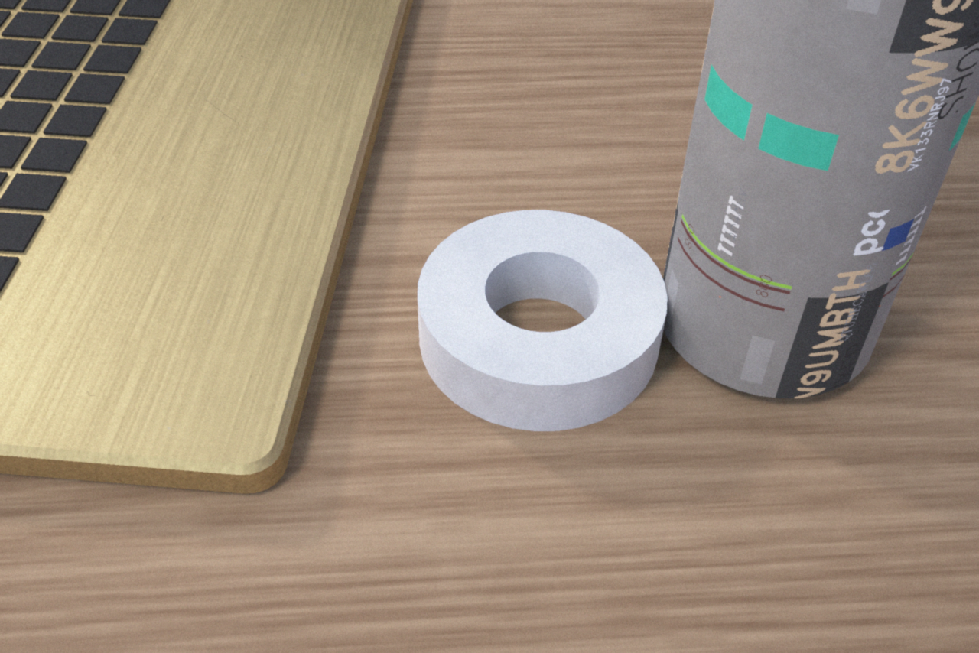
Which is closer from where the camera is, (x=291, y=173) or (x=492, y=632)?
(x=492, y=632)

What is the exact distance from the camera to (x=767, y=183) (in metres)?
0.240

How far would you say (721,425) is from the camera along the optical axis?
28.6cm

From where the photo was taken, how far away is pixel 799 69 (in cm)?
21.8

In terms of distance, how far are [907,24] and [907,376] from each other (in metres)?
0.126

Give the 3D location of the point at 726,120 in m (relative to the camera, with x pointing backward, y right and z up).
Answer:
(-0.240, 0.054, 0.047)

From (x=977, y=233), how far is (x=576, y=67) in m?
0.156

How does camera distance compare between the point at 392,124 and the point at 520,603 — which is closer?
the point at 520,603

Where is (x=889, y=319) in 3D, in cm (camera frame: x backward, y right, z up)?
(-31.5, 11.9, 0.2)

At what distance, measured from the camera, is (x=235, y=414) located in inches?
10.67

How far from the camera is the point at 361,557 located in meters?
0.256

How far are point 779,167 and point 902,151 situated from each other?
0.084 ft

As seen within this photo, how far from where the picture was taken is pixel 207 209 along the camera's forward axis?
0.327 m

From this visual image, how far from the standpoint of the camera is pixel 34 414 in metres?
0.270

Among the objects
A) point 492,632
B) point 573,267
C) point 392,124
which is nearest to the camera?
point 492,632

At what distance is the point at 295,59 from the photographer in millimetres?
385

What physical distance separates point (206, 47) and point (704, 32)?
195mm

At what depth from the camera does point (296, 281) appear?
30.5cm

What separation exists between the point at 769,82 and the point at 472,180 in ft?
0.487

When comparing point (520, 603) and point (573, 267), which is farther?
point (573, 267)

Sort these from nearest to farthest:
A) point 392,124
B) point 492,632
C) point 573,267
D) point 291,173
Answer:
point 492,632 < point 573,267 < point 291,173 < point 392,124

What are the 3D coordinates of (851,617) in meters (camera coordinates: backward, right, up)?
(-0.248, 0.085, -0.068)

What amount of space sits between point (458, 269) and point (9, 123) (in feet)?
0.556
